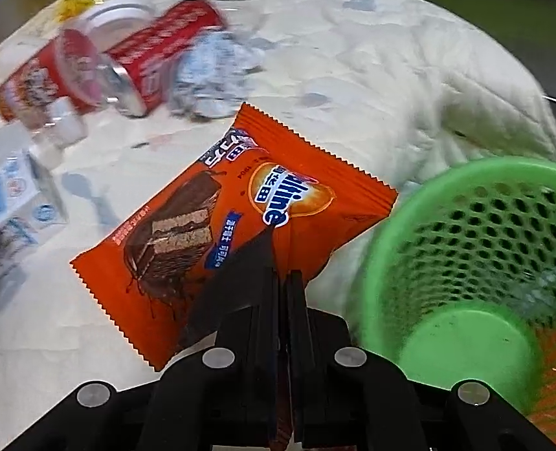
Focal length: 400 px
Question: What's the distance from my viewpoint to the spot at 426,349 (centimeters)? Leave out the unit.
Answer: 45.7

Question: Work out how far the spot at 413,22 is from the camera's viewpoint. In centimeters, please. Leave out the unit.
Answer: 31.8

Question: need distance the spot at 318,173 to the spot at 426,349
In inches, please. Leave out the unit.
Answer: 15.7

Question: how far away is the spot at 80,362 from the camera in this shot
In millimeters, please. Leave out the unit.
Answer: 197

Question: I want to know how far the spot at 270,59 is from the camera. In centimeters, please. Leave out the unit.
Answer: 32.3

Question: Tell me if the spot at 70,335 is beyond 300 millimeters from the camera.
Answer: no

